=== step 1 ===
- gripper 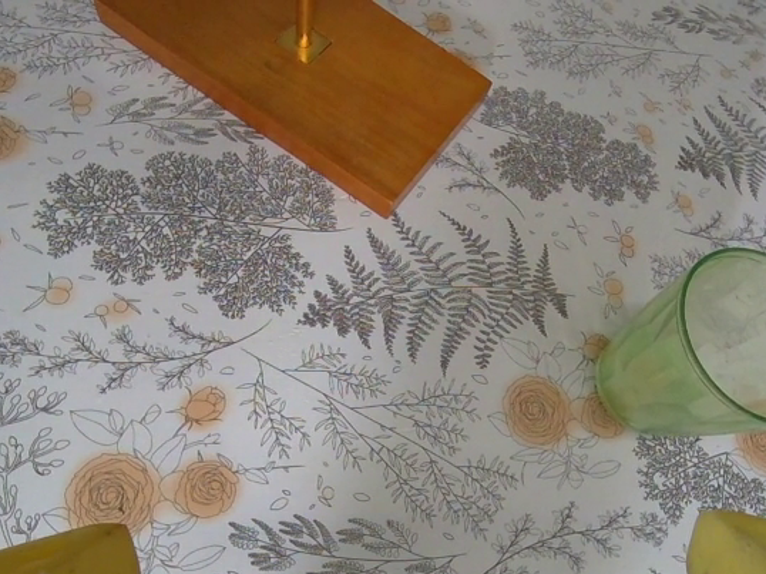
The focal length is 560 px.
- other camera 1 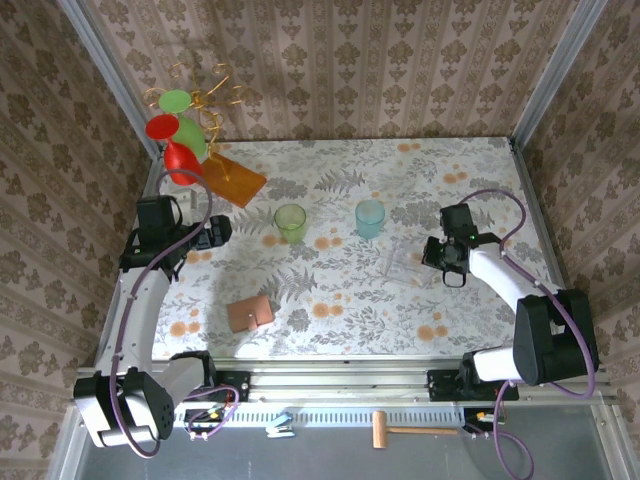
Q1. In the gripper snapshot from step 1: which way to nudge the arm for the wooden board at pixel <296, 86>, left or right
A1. Looks like left.

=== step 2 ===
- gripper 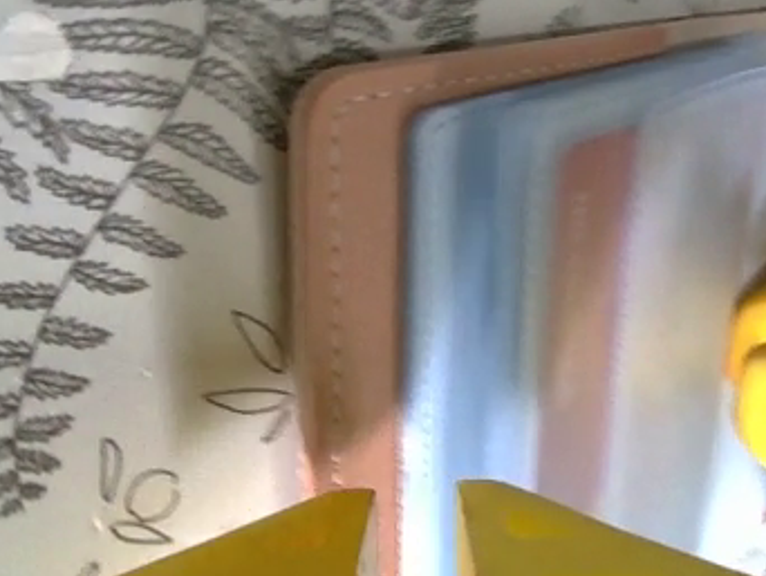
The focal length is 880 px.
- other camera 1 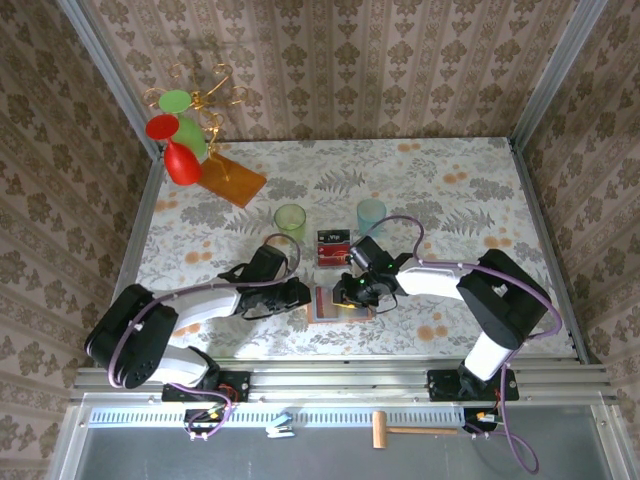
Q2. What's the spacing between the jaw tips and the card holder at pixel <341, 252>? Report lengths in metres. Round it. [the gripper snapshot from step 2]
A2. It measures 0.03 m.

